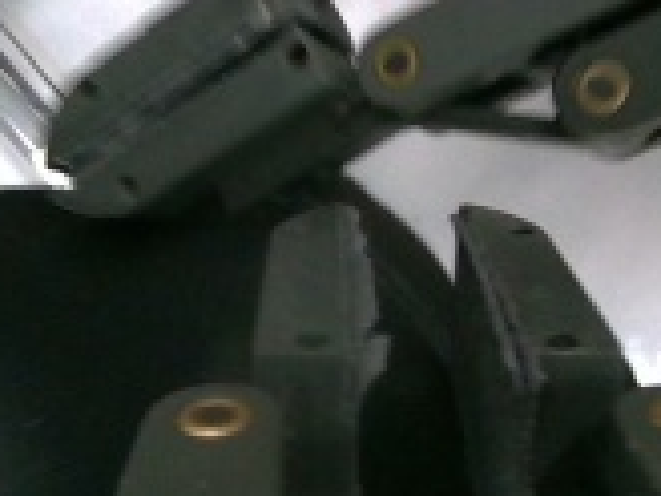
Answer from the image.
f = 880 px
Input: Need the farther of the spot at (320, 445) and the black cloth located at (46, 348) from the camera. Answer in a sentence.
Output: Comparing the spot at (320, 445) with the black cloth located at (46, 348), the object at greater depth is the black cloth located at (46, 348).
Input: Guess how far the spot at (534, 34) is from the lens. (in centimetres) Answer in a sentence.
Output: The distance from the camera to the spot at (534, 34) is 9.3 cm.
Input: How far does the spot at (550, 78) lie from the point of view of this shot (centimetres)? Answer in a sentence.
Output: Seen from the camera, the spot at (550, 78) lies at a depth of 9.9 cm.
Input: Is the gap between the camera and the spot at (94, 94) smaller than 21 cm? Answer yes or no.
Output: Yes
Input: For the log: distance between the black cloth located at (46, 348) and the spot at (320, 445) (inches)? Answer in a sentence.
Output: Going straight from the black cloth located at (46, 348) to the spot at (320, 445) covers 2.6 in.
